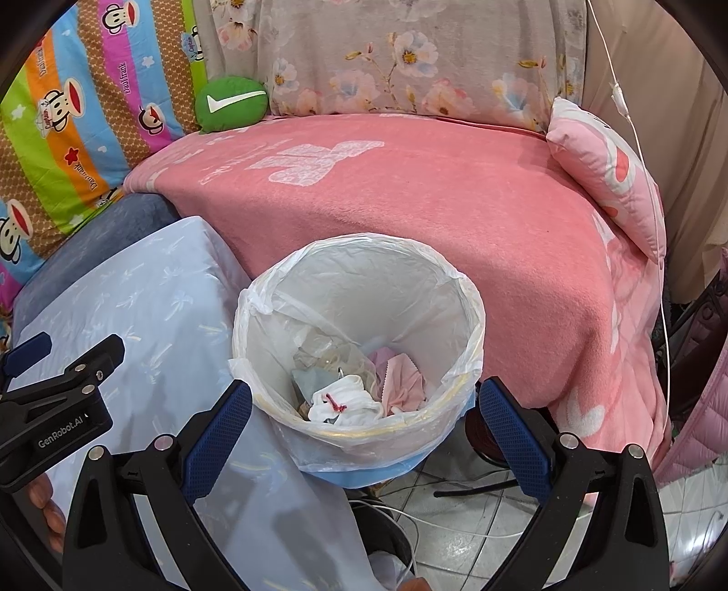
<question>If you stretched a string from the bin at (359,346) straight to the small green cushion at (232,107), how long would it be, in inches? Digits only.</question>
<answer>46.5</answer>
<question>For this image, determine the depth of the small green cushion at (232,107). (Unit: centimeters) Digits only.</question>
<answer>90.3</answer>
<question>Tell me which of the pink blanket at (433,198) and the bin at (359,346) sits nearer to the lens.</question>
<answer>pink blanket</answer>
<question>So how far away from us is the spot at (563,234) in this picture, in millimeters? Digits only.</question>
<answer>307</answer>
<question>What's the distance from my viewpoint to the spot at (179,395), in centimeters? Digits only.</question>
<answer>21.7</answer>
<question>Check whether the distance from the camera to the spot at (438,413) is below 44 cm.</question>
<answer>yes</answer>
